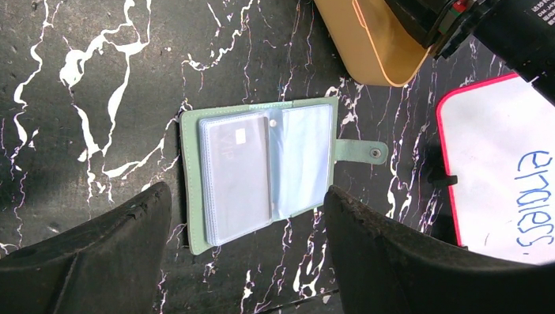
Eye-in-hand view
Report the depth value at the spot at pixel (247, 142). Use inches.
Answer:
10.0 inches.
Report the depth value at the card holder @ (262, 170). Use inches.
Answer:
10.6 inches.
Report the depth value at the spot at pixel (432, 136). Use inches.
Answer:
18.9 inches.
Report the depth value at the spot at pixel (468, 128). Use inches.
Answer:
17.2 inches.
Report the depth value at the spot at pixel (111, 162). Use inches.
Answer:
7.9 inches.
Report the depth value at the spot at pixel (20, 202). Use inches.
Answer:
6.7 inches.
Which of these is closer to the viewer: the spot at pixel (144, 266) or the spot at pixel (115, 244)?
Answer:
The spot at pixel (115, 244).
Can you estimate how far the spot at pixel (468, 128) is from the card holder @ (262, 170)? Use inches.
Answer:
11.8 inches.
